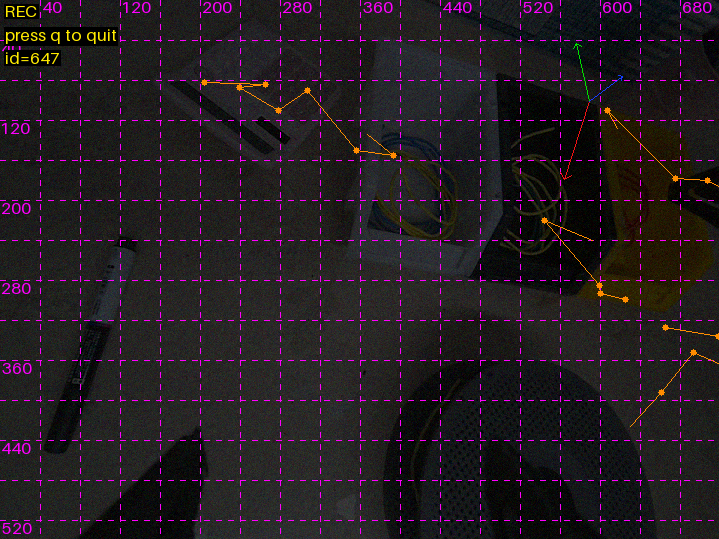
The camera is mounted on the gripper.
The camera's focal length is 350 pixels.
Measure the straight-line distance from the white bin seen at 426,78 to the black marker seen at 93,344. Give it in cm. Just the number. 34.9
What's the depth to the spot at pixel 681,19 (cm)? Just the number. 47.5
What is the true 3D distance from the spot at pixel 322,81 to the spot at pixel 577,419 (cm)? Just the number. 36.9
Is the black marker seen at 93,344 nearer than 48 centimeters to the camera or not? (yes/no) yes
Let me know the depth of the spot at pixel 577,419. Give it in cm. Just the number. 28.9
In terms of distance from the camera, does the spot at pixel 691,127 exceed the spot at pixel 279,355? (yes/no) yes
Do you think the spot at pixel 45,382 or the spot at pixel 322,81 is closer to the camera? spot at pixel 45,382
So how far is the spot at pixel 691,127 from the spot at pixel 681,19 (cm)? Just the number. 16.1
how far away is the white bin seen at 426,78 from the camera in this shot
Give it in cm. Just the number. 33.0
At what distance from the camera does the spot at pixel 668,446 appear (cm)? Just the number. 39.2
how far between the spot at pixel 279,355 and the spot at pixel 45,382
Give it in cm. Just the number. 16.6
